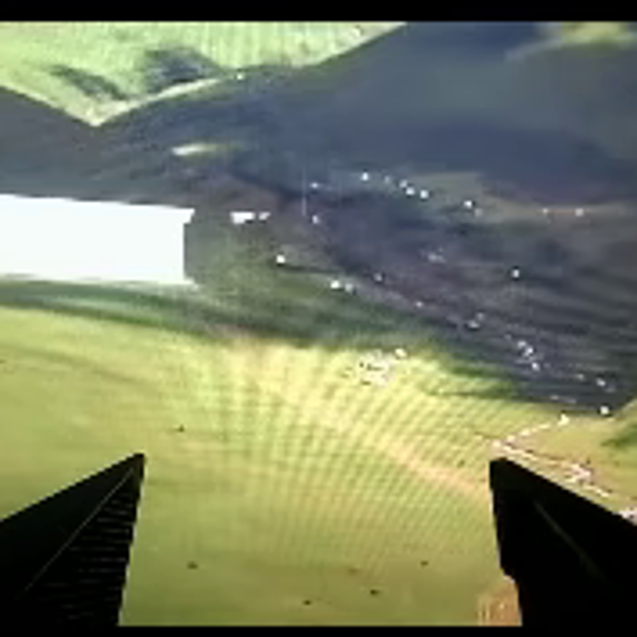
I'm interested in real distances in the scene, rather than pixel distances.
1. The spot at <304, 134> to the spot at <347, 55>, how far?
0.031 m.
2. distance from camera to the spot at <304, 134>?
0.309 m.
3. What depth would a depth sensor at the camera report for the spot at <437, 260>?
0.323 m.
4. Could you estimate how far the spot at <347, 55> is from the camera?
0.302 m.
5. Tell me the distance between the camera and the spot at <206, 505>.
0.346 m.
